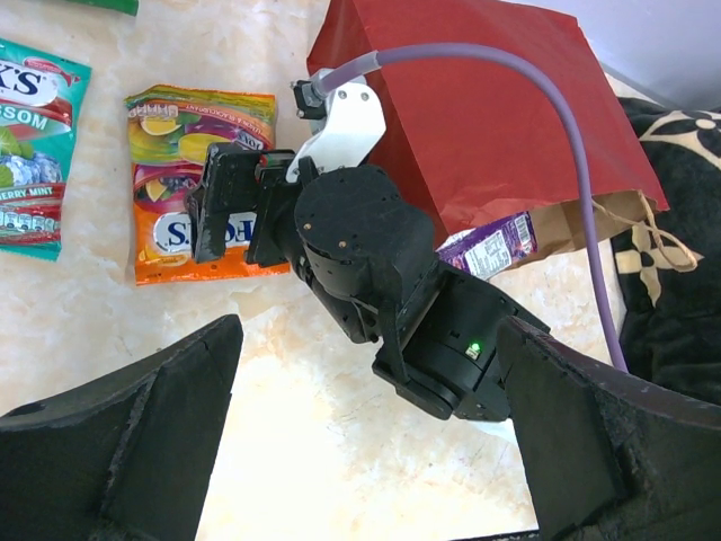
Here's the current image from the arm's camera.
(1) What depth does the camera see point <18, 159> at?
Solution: 0.332 metres
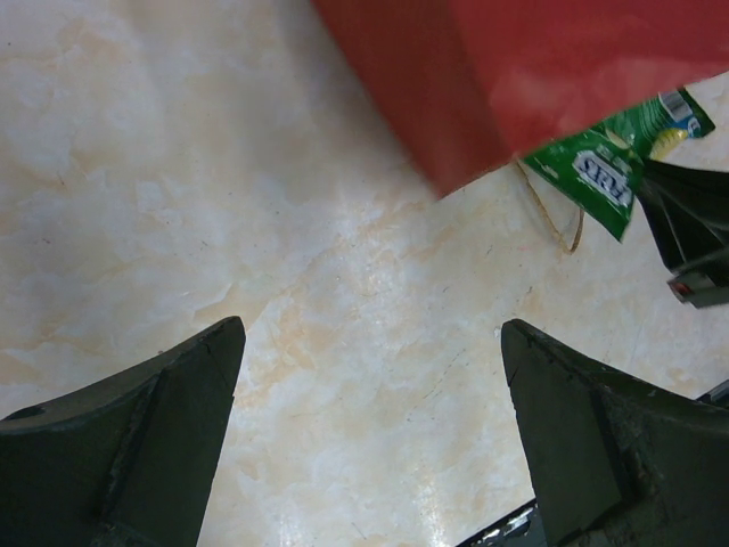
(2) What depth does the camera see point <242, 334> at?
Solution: 0.152 metres
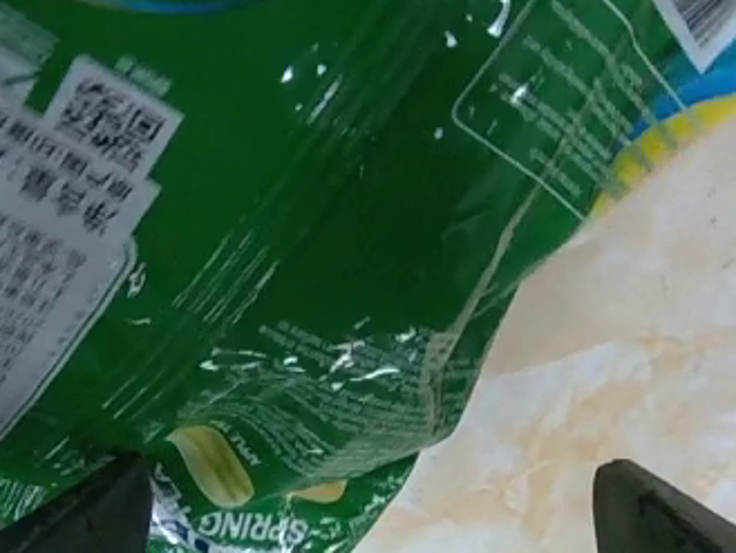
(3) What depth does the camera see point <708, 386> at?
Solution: 0.193 metres
